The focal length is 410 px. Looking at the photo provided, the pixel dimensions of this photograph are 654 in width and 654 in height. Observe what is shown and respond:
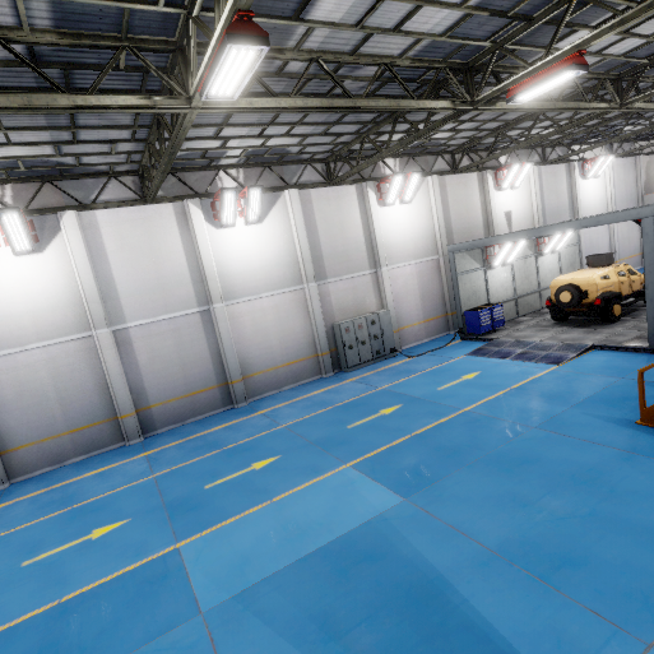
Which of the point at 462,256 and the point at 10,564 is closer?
the point at 10,564

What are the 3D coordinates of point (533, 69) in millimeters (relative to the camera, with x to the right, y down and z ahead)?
(4771, -5939, 9792)

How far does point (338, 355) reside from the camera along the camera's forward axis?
18.3 meters

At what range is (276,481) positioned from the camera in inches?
373

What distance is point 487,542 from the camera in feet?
20.7

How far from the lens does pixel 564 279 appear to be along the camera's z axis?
1744 centimetres

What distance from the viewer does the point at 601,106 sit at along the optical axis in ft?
47.1

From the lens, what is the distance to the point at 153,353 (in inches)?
571

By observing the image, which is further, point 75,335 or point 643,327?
point 643,327

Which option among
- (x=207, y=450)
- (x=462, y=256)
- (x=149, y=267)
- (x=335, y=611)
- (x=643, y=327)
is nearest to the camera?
(x=335, y=611)

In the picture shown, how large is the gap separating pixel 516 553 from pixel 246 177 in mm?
14927

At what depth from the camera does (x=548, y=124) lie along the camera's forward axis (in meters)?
20.2

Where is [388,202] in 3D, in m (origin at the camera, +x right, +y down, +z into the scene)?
(2.81, -5.73, 19.17)

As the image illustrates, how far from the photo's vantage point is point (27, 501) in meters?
11.0

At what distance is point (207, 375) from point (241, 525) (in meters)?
8.32

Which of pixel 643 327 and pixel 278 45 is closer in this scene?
pixel 278 45

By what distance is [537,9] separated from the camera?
9294 millimetres

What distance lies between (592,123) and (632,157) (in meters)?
11.6

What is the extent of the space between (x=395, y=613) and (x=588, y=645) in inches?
85.9

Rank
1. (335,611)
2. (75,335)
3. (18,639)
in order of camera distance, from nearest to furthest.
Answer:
1. (335,611)
2. (18,639)
3. (75,335)

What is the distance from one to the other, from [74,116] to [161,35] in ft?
12.1

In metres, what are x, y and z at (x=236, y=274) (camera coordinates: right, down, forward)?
(-3.56, -2.01, 15.96)

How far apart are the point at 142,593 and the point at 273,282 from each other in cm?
1195
